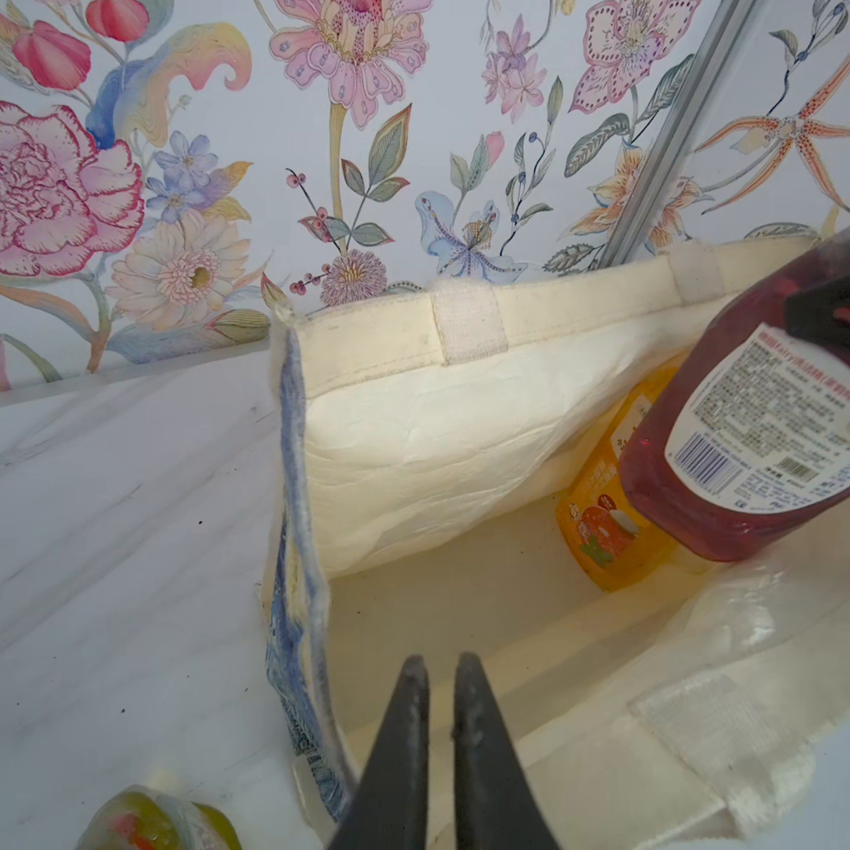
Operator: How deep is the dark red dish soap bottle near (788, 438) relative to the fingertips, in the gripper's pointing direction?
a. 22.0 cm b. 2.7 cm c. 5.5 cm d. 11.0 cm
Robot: d
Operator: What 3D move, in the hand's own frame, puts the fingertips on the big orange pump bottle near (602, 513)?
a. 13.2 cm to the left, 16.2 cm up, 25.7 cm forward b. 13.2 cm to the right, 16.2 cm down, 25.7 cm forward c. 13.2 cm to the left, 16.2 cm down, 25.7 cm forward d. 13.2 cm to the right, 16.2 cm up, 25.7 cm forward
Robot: b
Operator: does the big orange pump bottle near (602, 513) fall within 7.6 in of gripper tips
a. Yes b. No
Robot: b
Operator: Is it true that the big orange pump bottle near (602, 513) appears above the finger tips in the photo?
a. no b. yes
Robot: b
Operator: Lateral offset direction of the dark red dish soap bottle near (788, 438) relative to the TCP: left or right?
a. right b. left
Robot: a
